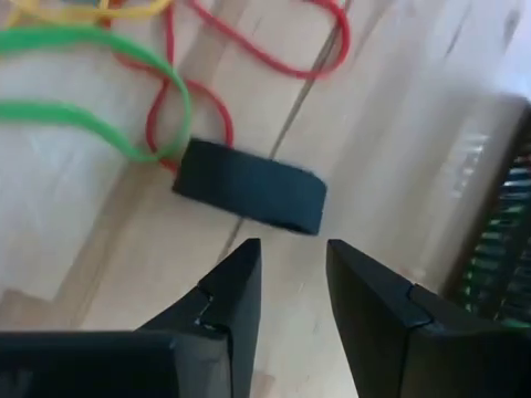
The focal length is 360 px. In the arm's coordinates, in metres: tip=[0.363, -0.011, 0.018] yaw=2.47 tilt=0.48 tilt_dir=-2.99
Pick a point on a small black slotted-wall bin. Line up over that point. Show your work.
Small black slotted-wall bin: pixel (521, 259)
Where the gripper would land: (268, 244)
Gap right in the picture ≈ 0.096 m
Gap up in the picture ≈ -0.007 m
Picture right, in the arm's axes = (cos(yaw), sin(yaw)) = (cos(2.47), sin(2.47)) = (-0.783, 0.622)
Picture up, in the arm's axes = (-sin(yaw), cos(yaw)) = (-0.622, -0.783)
Move = gap right * picture right + gap up * picture up = 0.096 * (-0.783, 0.622) + (-0.007) * (-0.622, -0.783) = (-0.071, 0.065) m
Goal = tip + move = (0.363, -0.011) + (-0.071, 0.065) = (0.292, 0.054) m
Distance to move = sqrt((-0.071)^2 + 0.065^2) = 0.096 m
Already lined up (within 0.02 m)? 0.096 >= 0.02, so no
